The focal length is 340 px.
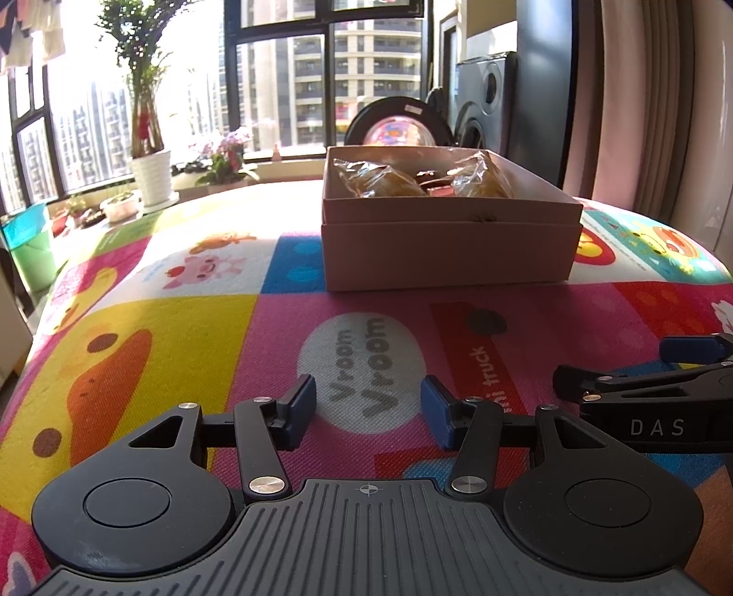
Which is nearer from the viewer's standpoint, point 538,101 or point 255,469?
point 255,469

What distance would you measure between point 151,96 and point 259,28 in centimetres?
86.0

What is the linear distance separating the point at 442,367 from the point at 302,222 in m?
0.227

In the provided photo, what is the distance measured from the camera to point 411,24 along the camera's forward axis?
175.9 centimetres

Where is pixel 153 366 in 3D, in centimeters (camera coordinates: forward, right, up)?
(17.1, -12.5, -3.8)

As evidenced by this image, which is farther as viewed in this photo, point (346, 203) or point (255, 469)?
point (346, 203)

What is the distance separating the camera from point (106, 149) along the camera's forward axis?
208.9cm

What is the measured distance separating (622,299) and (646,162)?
1.698 ft

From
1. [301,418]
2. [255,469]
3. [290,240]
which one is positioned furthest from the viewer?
[290,240]

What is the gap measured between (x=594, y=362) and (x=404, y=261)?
0.144 meters

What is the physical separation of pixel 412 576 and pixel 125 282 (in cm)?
34.7

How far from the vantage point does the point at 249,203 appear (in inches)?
15.70

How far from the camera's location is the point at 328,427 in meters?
0.151

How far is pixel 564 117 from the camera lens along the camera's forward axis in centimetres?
59.0

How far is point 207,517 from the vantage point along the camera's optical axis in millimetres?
49

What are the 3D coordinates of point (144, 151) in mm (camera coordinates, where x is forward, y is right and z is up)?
(1734, -1452, 983)

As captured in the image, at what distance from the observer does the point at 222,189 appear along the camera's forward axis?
1887mm

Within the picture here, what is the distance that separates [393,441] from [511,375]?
77 millimetres

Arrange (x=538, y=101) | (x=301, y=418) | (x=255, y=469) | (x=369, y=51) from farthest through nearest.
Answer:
(x=369, y=51), (x=538, y=101), (x=301, y=418), (x=255, y=469)

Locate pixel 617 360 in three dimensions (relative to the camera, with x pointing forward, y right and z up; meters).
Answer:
(0.178, 0.164, -0.038)

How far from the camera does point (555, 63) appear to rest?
0.562 m

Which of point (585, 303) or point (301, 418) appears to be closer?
point (301, 418)

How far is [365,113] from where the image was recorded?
1364 mm
